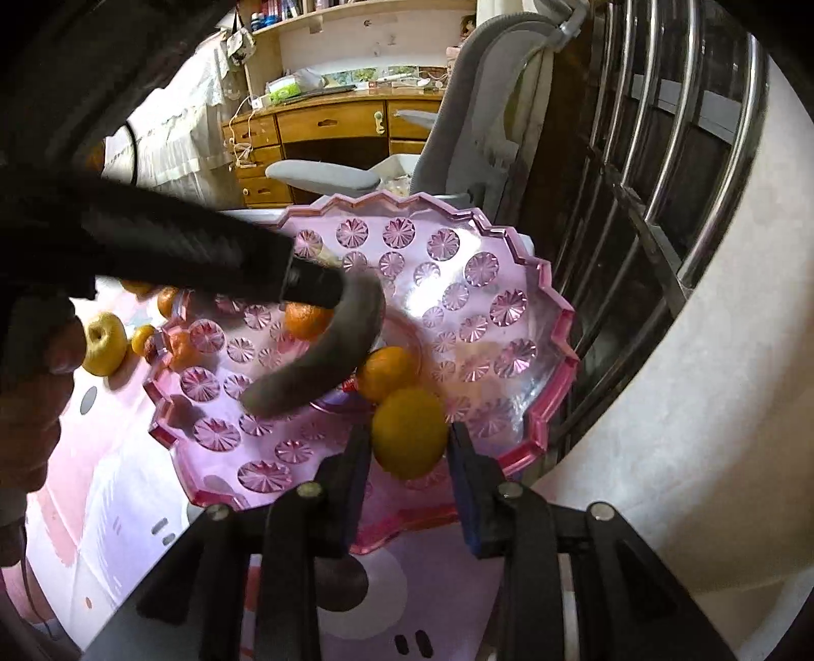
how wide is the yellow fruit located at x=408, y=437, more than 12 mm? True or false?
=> True.
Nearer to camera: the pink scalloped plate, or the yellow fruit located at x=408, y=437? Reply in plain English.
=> I'd say the yellow fruit.
